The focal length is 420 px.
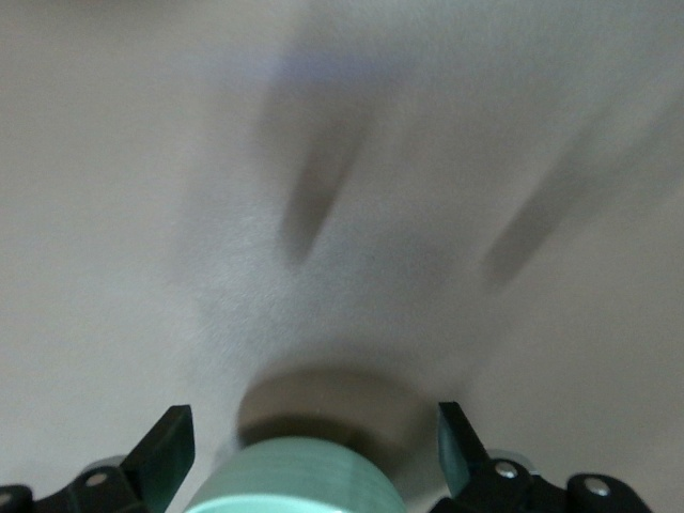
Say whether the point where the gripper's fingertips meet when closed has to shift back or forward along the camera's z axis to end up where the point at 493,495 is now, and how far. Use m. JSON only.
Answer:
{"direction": "back", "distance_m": 0.069}

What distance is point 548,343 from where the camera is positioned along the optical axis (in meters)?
0.19

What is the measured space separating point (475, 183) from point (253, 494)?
169mm

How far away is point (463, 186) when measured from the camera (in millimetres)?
160

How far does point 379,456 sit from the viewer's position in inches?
9.65

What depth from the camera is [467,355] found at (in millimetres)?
200

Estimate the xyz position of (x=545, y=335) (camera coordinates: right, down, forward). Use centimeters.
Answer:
(9.2, 3.5, 18.9)

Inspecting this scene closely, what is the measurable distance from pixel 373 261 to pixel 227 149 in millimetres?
76

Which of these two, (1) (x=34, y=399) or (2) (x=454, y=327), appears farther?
(1) (x=34, y=399)

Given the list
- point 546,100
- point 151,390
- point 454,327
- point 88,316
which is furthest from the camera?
point 151,390

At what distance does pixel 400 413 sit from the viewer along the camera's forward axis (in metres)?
0.23

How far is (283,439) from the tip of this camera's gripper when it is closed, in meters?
0.08

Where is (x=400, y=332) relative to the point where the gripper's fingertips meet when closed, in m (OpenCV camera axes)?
(0.037, -0.024, 0.034)

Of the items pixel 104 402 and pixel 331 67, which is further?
pixel 104 402

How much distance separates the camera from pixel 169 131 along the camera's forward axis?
162mm

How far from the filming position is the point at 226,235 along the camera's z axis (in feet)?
0.60

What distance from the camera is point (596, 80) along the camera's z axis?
0.449 feet

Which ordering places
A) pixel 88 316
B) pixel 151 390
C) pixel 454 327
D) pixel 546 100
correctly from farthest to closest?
pixel 151 390
pixel 88 316
pixel 454 327
pixel 546 100

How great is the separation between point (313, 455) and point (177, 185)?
5.87 inches

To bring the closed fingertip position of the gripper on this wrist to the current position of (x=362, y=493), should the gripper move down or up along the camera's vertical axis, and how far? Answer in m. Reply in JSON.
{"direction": "down", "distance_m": 0.055}

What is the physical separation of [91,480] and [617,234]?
0.19m

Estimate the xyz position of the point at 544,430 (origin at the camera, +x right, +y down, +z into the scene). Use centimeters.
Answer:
(10.6, 9.1, 21.8)

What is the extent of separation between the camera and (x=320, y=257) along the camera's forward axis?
0.599 feet

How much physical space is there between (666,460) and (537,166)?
184mm

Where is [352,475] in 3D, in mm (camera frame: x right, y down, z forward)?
(4, 111, 210)

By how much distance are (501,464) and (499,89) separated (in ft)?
0.39
